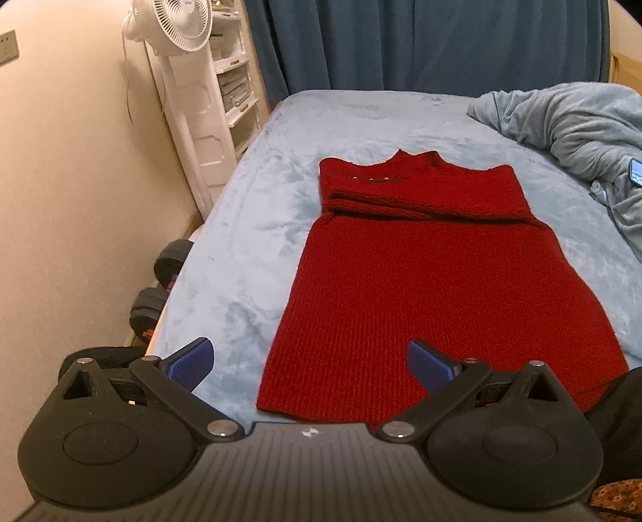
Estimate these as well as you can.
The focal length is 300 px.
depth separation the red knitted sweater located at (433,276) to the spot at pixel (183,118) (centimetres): 45.6
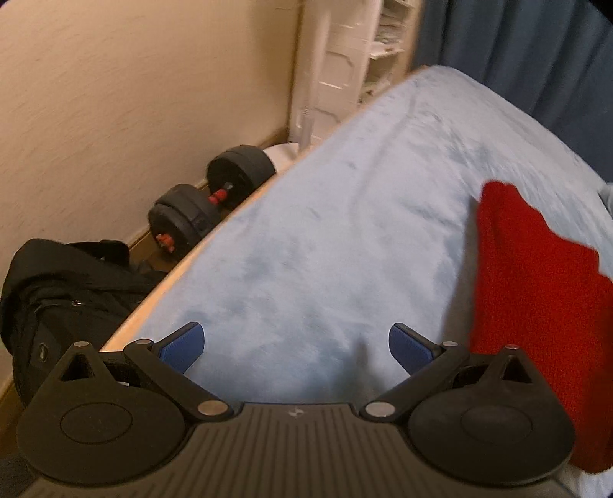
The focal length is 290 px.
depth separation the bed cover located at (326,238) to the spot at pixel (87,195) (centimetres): 22.6
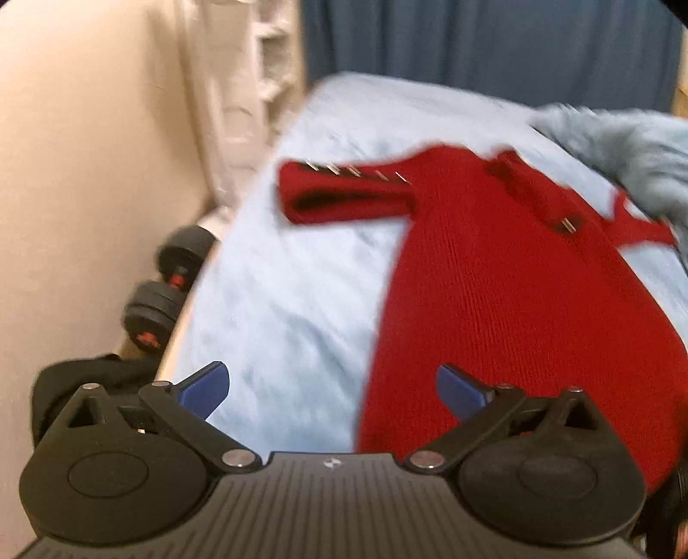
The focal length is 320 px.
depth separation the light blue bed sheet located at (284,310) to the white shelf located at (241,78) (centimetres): 52.6
